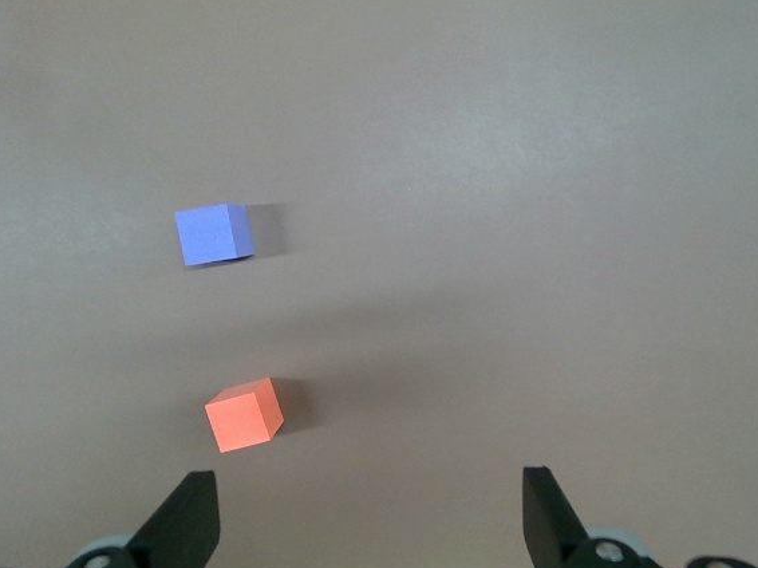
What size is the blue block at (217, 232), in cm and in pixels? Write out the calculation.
True span: about 7.7 cm
Opposite edges: (179, 239), (250, 228)
Apparent span = sqrt((250 - 179)^2 + (239 - 228)^2) = 72 px
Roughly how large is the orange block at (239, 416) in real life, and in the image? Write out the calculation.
True span: about 7.9 cm
Opposite edges: (211, 425), (278, 406)
Apparent span = sqrt((278 - 211)^2 + (425 - 406)^2) = 70 px
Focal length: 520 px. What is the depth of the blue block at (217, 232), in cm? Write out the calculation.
Depth = focal length * true span / apparent span = 520 * 7.7 / 72 = 55.6 cm
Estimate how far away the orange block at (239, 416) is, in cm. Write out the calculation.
Depth = focal length * true span / apparent span = 520 * 7.9 / 70 = 58.7 cm
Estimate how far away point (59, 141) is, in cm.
61.6
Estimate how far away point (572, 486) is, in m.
0.652
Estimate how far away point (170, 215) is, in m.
0.623
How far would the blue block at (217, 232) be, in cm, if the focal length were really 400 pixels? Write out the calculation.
Depth = focal length * true span / apparent span = 400 * 7.7 / 72 = 42.8 cm
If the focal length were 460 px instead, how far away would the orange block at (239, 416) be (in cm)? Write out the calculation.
Depth = focal length * true span / apparent span = 460 * 7.9 / 70 = 51.9 cm
